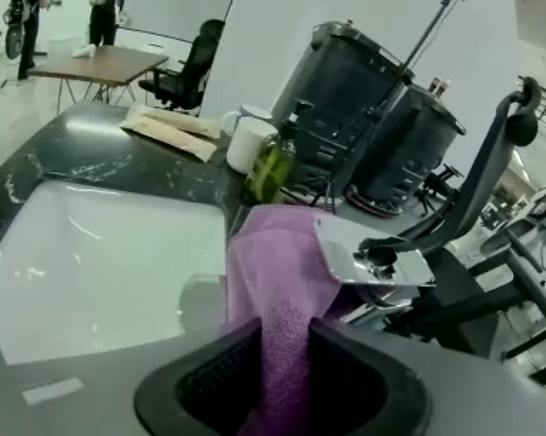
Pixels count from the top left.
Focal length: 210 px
**How far from the camera would you say the spot at pixel x=207, y=33 is (cm)?**
137.9cm

**Which of the spot at pixel x=138, y=272 or the spot at pixel x=338, y=54 is the shorter distance from the camera?**
the spot at pixel x=138, y=272

**How far do you reckon the spot at pixel x=208, y=42 is from the spot at pixel x=138, y=272 (cm)?**
195.5cm

**The spot at pixel x=153, y=171 vs the spot at pixel x=205, y=114: is the first one farther from the camera? Write 1 for yes and 0 for no.**
0

**Which one is more distant from the lens: the spot at pixel x=208, y=42 or the spot at pixel x=418, y=197?**
the spot at pixel x=418, y=197

